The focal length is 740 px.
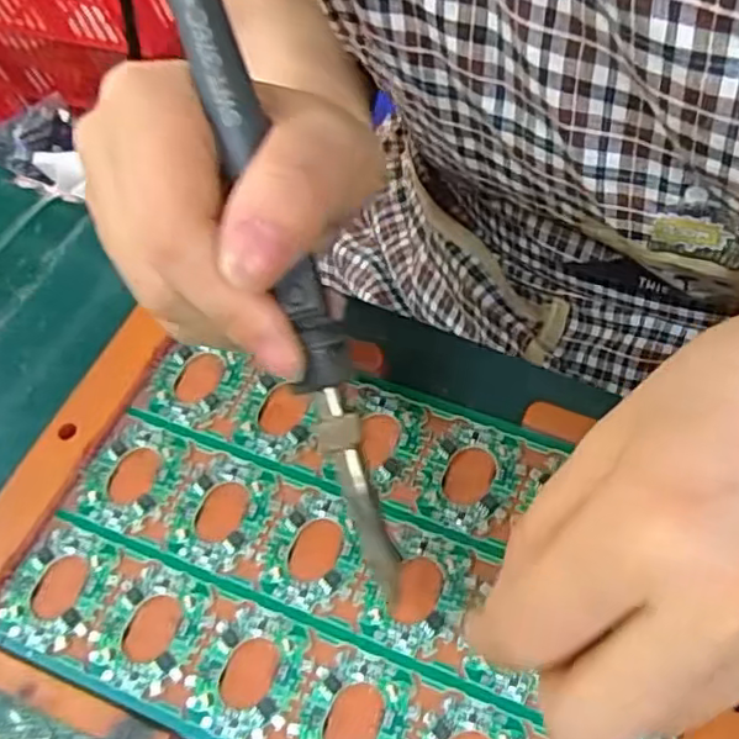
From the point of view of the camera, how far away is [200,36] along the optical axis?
0.198m

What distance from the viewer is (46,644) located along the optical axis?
0.238 metres

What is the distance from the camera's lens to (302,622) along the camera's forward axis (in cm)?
22.1

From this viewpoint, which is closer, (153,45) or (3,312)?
(3,312)

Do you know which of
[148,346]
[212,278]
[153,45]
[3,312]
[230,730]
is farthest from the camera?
[153,45]

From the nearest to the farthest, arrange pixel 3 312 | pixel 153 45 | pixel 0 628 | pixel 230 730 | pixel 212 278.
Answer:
pixel 212 278 < pixel 230 730 < pixel 0 628 < pixel 3 312 < pixel 153 45

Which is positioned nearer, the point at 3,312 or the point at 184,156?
the point at 184,156

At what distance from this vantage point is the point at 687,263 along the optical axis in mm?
224

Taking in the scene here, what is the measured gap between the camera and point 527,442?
0.231 metres

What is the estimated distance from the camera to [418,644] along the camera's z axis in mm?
208

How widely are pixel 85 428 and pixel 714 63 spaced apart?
220 mm

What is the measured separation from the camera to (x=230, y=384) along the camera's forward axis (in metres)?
0.270

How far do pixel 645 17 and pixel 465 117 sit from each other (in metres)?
0.080

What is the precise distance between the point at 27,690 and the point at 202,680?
0.049 meters

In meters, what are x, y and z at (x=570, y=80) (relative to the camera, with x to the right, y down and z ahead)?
(0.054, -0.075, 0.195)

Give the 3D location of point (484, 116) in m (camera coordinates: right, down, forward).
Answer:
(0.037, -0.075, 0.228)

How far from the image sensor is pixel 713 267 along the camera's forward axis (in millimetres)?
218

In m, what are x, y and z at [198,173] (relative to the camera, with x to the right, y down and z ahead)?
(-0.037, -0.045, 0.192)

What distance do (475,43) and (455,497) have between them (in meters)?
0.131

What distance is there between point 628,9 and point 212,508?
0.185m

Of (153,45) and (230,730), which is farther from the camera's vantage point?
(153,45)

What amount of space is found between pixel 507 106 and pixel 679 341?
124mm

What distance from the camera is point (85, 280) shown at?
326 mm
